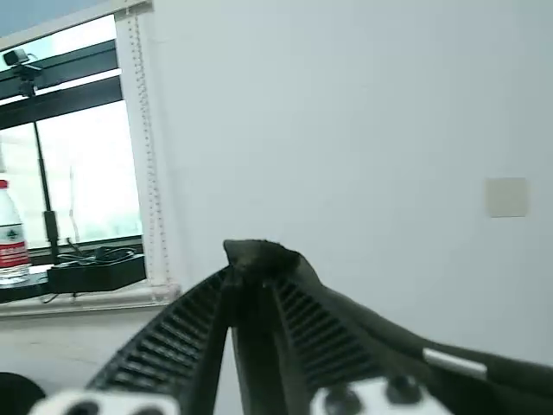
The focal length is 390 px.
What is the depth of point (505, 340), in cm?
59.6
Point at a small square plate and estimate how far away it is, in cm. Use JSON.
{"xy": [505, 198], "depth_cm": 60.2}
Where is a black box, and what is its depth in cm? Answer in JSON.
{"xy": [94, 275], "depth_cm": 75.1}
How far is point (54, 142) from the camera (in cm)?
105.0
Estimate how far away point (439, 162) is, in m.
0.620
